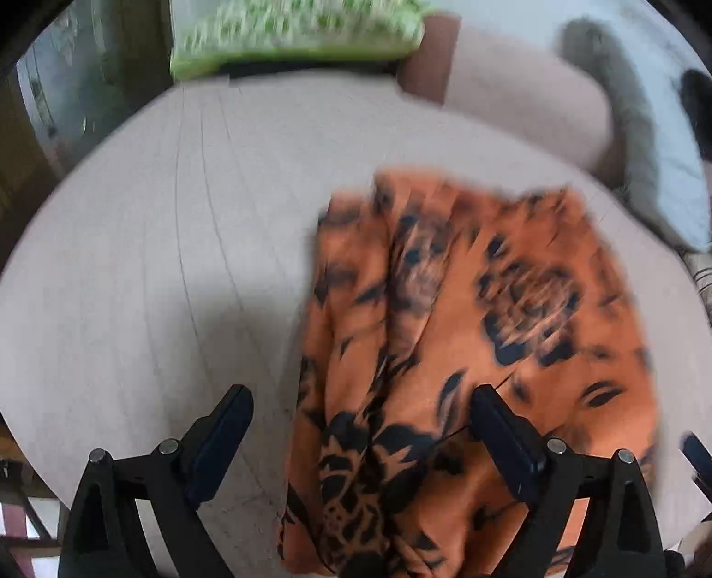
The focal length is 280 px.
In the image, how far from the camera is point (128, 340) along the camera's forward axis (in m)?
0.162

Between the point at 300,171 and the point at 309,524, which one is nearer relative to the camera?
the point at 309,524

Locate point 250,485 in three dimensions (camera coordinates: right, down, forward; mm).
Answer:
(-61, 111, 126)

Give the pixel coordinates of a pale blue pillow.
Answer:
(661, 154)

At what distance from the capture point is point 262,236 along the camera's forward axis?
223mm

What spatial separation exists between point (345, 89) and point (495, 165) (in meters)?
0.268

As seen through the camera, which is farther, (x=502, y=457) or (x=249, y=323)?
(x=249, y=323)

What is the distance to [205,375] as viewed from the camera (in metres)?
0.158

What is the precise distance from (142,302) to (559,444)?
0.266 m

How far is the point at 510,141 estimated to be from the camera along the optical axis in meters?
0.384

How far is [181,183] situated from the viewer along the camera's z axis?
0.818 ft

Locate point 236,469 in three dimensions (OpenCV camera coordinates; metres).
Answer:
(-0.070, 0.103, 0.129)

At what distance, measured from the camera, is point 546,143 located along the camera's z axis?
0.403 meters

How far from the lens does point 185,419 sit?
140 mm

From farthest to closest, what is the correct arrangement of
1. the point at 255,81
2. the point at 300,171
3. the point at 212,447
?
the point at 255,81, the point at 300,171, the point at 212,447

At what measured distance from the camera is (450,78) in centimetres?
38.8

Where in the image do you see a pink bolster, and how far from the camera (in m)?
[522,98], 0.363 m

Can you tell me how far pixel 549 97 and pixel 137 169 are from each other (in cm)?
66.6

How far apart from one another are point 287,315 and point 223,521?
0.470ft
